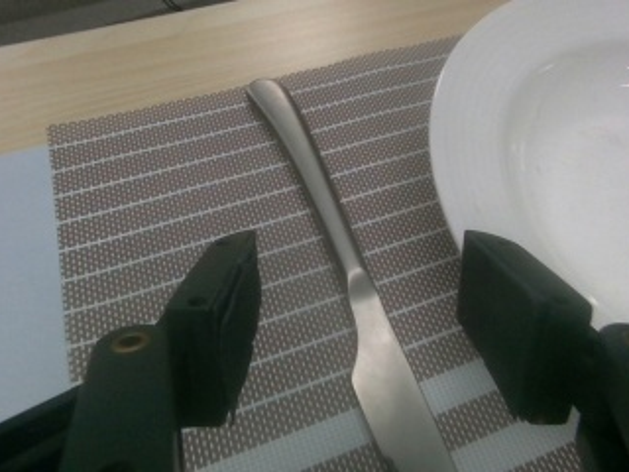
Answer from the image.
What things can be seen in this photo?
A knife, a white dish, a placemat, a table and gripper fingers.
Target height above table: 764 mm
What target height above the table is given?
764 mm
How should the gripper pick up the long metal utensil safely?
Close the fingers gently across its handle and keep clear of the blade.
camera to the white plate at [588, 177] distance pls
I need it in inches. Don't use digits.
Seven inches.
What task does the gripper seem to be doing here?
It seems to be setting or clearing a place at a table.
